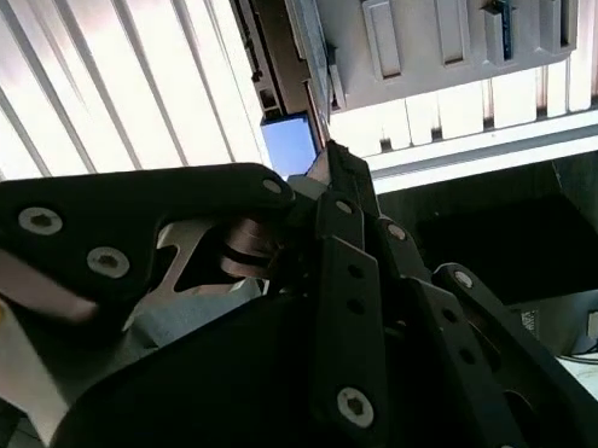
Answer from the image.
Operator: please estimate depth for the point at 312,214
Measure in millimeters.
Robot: 117
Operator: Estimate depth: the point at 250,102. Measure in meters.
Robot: 0.355
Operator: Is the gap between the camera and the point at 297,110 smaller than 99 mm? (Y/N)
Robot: N.
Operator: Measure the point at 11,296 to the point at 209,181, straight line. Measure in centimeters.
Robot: 4.3
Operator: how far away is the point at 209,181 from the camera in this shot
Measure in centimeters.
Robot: 10.2
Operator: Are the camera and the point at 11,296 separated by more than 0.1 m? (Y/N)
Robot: N.
